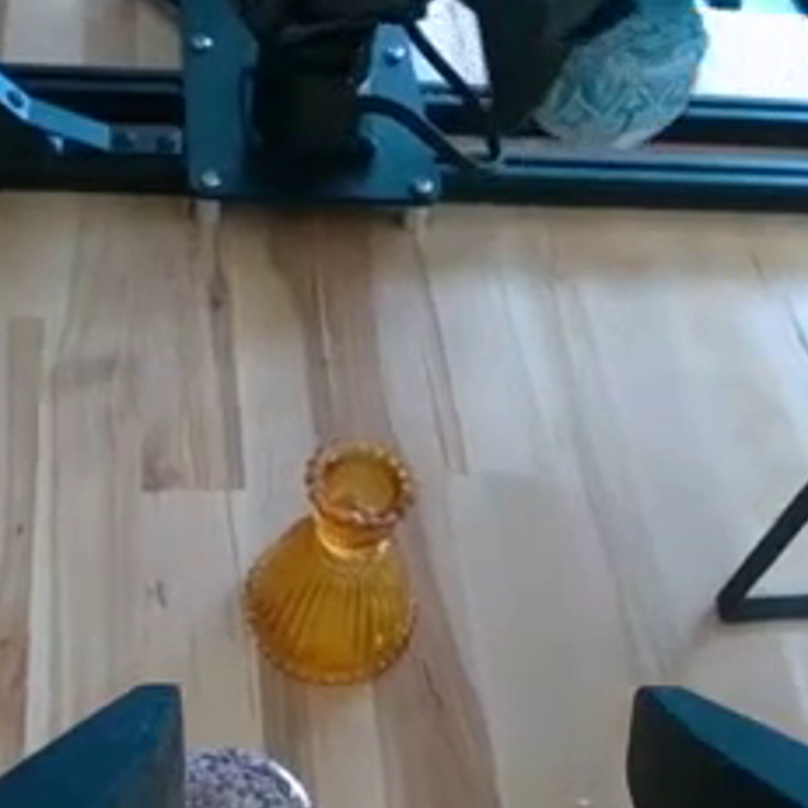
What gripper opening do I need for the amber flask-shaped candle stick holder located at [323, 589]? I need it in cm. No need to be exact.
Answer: 6
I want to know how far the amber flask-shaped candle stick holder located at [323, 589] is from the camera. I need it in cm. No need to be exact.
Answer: 43
